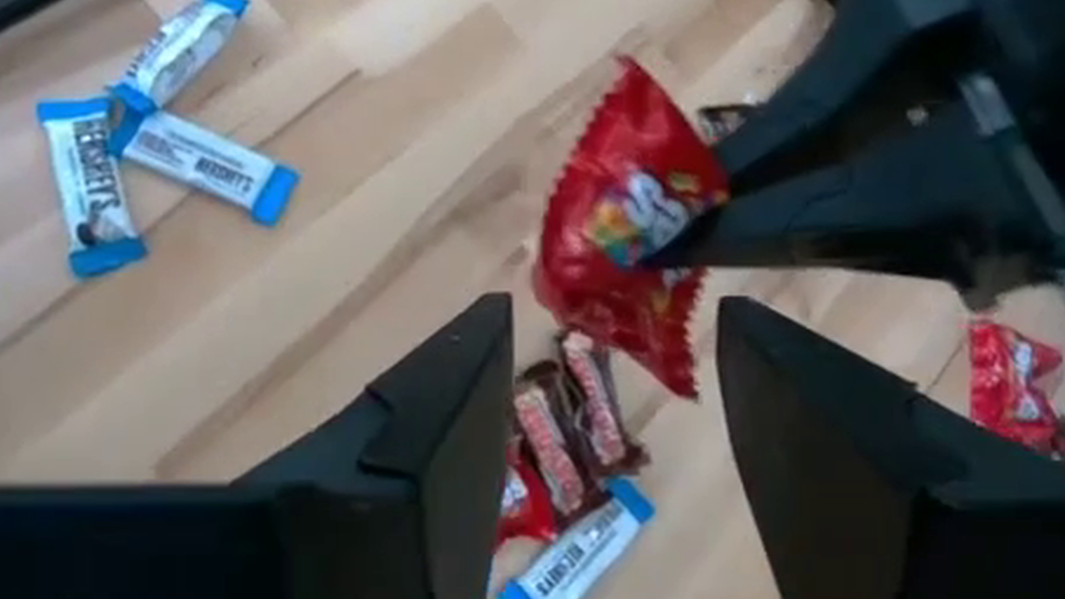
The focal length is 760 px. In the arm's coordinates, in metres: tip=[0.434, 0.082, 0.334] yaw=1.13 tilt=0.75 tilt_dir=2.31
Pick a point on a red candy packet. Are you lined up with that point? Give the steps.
Red candy packet: at (645, 179)
Spot straight below the gripper: (362, 426)
Gap right in the picture ≈ 0.021 m
Gap up in the picture ≈ 0.038 m
Picture right, in the arm's axes = (cos(yaw), sin(yaw)) = (cos(1.13), sin(1.13)) = (0.427, 0.904)
Picture up, in the arm's axes = (-sin(yaw), cos(yaw)) = (-0.904, 0.427)
Move = gap right × picture right + gap up × picture up = 0.021 × (0.427, 0.904) + 0.038 × (-0.904, 0.427) = (-0.025, 0.035) m
New position = tip + move = (0.434, 0.082) + (-0.025, 0.035) = (0.409, 0.117) m
Length of the move = √((-0.025)² + 0.035²) = 0.043 m
Lined up (within 0.02 m)? 0.043 ≥ 0.02, so no
